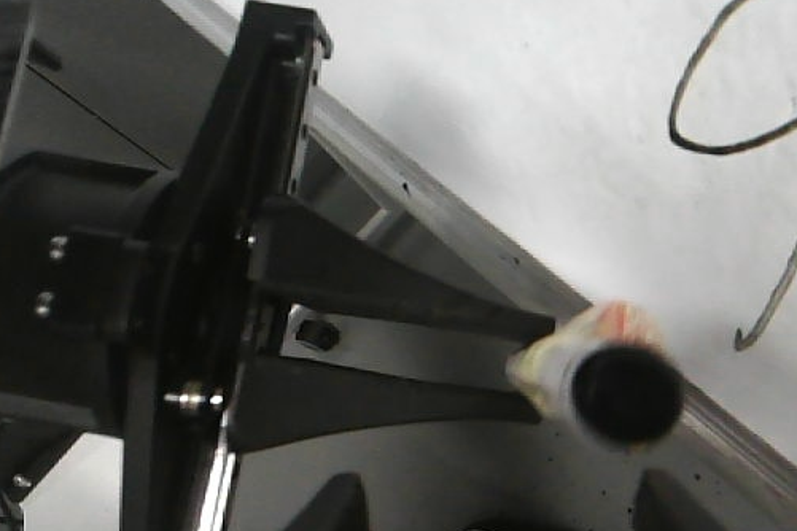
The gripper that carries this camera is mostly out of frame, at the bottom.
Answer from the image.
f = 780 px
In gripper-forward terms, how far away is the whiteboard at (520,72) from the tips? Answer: 166 mm
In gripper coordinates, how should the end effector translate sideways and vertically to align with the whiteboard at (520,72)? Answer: 8 mm right; 56 mm up
